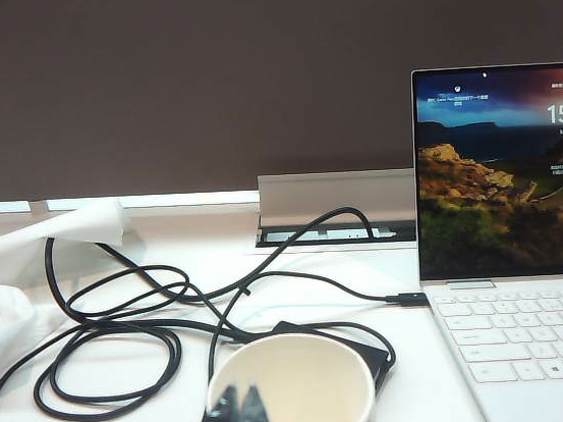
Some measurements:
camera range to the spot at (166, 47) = 0.57m
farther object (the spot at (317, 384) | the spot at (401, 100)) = the spot at (401, 100)
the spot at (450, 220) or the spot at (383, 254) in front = the spot at (450, 220)
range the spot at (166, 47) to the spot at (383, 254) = 0.36m
